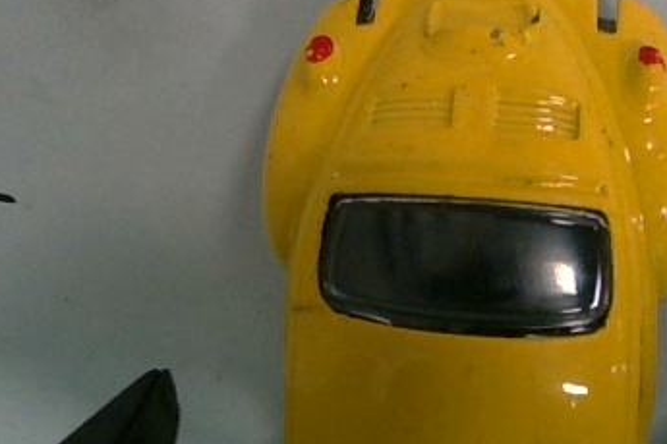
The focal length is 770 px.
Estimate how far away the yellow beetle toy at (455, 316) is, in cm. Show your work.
Actual span ≈ 3.6 cm
Edges: (289, 316), (656, 316)
Span in the image = 656 − 289 = 367 px
Depth = focal length × actual span ÷ span in the image = 770 × 3.6 ÷ 367 = 7.6 cm
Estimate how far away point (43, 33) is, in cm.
9.9
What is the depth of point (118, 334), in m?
0.120
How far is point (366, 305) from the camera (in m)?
0.072
